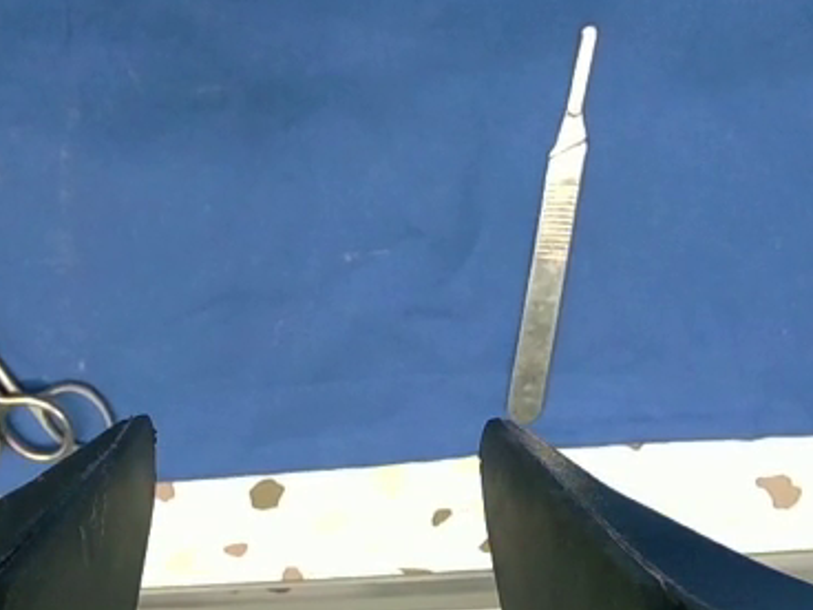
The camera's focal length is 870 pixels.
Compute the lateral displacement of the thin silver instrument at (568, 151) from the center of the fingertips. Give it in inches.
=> 2.7 inches right
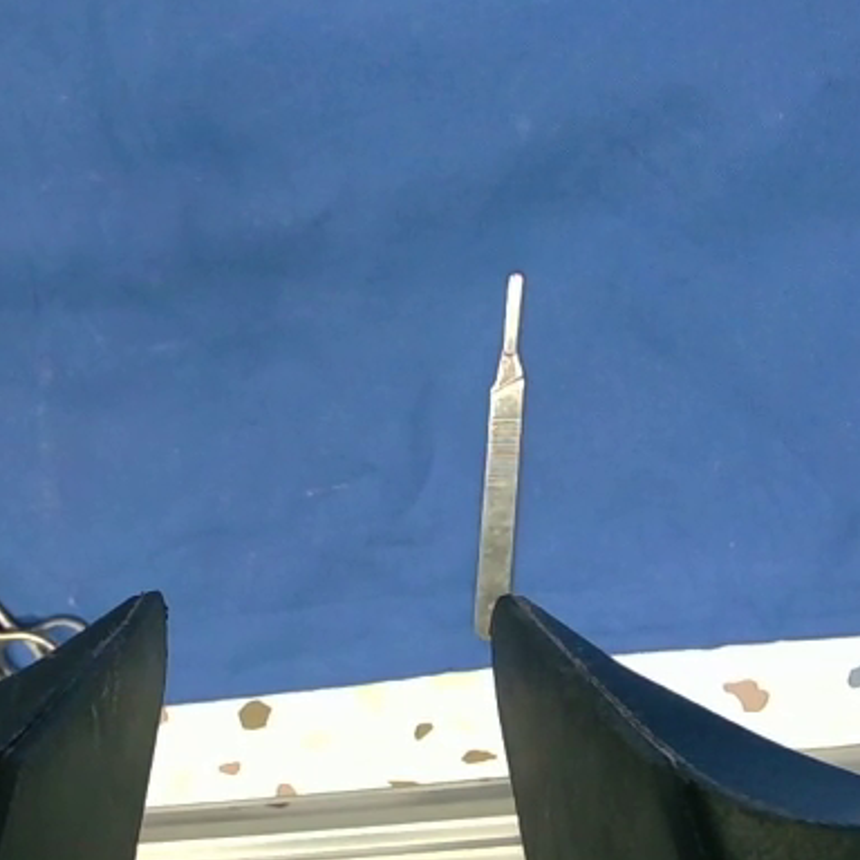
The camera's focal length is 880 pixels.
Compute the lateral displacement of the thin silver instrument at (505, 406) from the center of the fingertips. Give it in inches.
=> 2.0 inches right
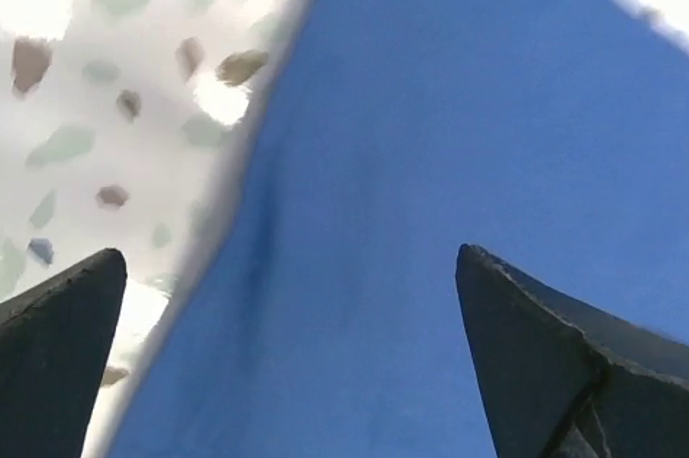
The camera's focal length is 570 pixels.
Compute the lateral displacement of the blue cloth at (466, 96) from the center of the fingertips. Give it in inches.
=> 3.1 inches right
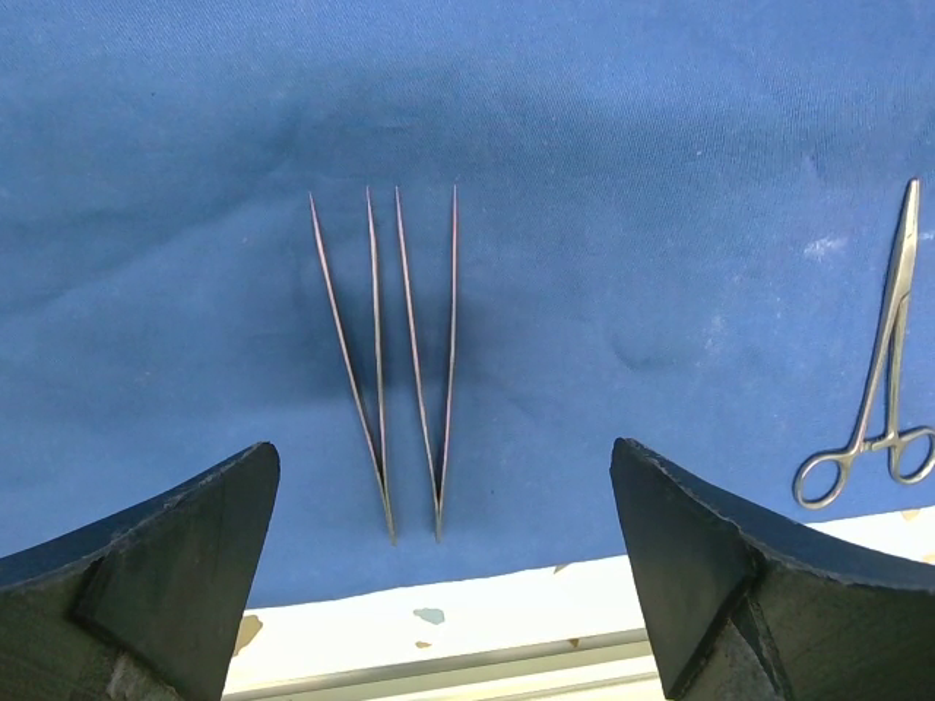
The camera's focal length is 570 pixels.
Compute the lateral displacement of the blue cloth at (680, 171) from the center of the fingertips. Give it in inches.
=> 2.9 inches right
